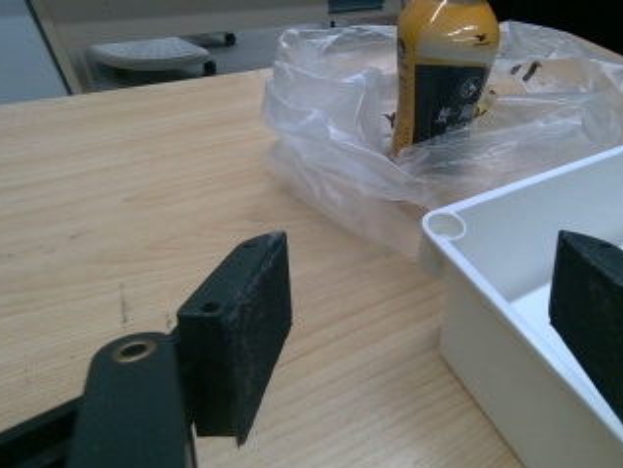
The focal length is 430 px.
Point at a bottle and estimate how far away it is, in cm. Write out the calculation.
Pixel: (443, 75)
Edge pixels: (399, 76), (485, 80)
Size in the image = √((485 - 399)² + (80 - 76)²) = 86 px
Real size ≈ 4.9 cm
Distance from the camera = focal length · real size / size in the image = 430 · 4.9 / 86 = 24.5 cm
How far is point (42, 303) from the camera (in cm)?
23.1
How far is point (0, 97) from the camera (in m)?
1.124
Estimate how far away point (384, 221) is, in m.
0.270
